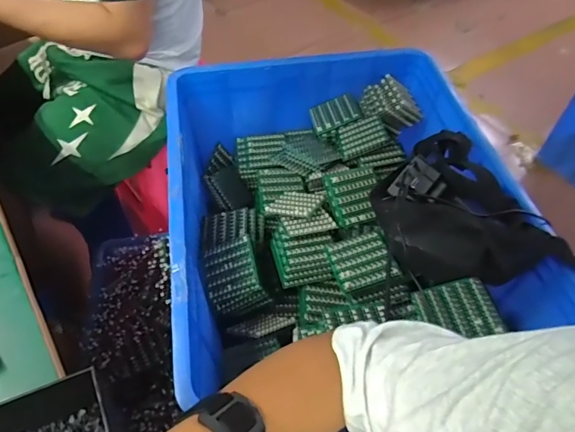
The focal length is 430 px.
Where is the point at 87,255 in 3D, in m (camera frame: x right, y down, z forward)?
(-0.463, 0.092, 1.010)

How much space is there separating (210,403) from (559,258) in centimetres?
45.3

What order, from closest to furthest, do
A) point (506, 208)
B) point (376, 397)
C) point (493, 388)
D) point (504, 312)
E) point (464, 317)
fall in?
1. point (493, 388)
2. point (376, 397)
3. point (464, 317)
4. point (506, 208)
5. point (504, 312)

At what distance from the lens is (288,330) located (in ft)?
2.054

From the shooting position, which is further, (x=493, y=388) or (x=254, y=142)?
(x=254, y=142)

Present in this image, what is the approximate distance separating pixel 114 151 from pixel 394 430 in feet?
2.678

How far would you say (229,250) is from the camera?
0.666 metres

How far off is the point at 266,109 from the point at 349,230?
320mm

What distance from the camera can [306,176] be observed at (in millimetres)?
779

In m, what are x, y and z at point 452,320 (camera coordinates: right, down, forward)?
(0.202, 0.128, 0.515)

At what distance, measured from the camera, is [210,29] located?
244.5 centimetres

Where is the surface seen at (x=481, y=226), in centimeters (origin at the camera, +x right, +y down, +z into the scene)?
(23.6, 1.3, 51.2)

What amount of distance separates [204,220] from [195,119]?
213mm

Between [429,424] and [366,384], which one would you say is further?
[366,384]

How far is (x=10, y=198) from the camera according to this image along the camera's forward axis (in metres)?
0.805

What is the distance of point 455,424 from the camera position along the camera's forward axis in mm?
247

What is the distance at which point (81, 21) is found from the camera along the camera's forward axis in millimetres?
717

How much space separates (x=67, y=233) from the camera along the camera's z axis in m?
0.958

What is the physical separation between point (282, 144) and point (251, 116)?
0.112 m

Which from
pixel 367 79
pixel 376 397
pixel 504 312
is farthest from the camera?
pixel 367 79

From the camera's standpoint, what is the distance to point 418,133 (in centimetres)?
80.4

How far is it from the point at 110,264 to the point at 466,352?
80.1 cm

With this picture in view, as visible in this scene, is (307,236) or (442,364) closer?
(442,364)
